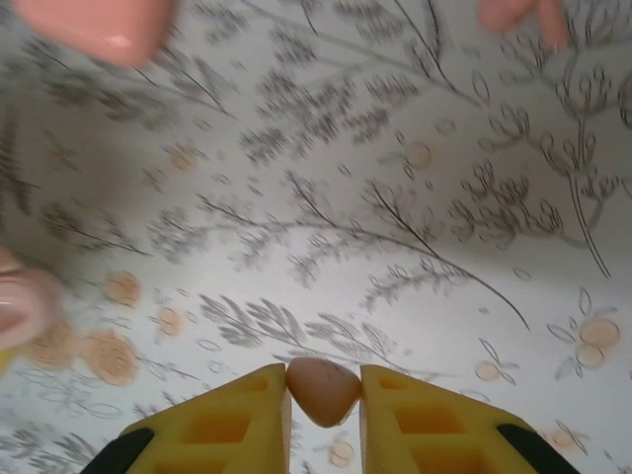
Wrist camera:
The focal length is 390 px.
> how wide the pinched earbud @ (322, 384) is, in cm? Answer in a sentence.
To fit around the pinched earbud @ (322, 384), the fingers should spread 1.7 cm.
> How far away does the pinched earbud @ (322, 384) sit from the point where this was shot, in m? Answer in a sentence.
The distance from the camera to the pinched earbud @ (322, 384) is 0.083 m.
